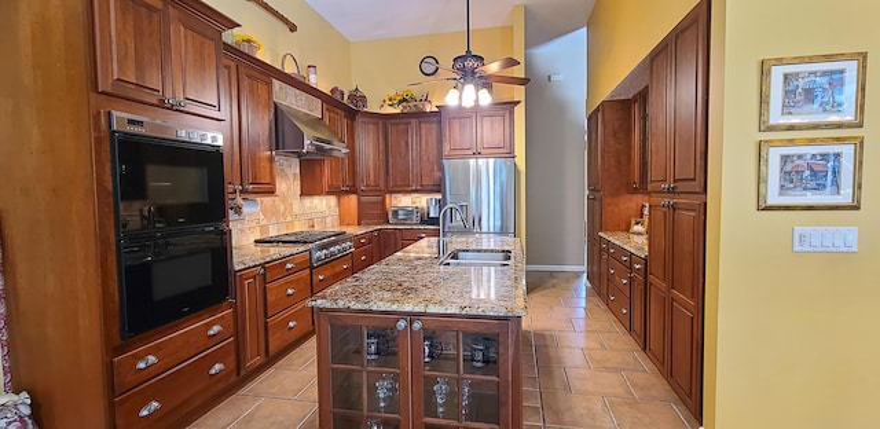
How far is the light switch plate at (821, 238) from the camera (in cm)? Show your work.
Opposite edges: (792, 239), (858, 239)
Actual span ≈ 30.4 cm
Span in pixels = 858 - 792 = 66 px
Focal length ≈ 400 px
Distance from the camera = focal length * actual span / span in pixels = 400 * 30.4 / 66 = 184.2 cm
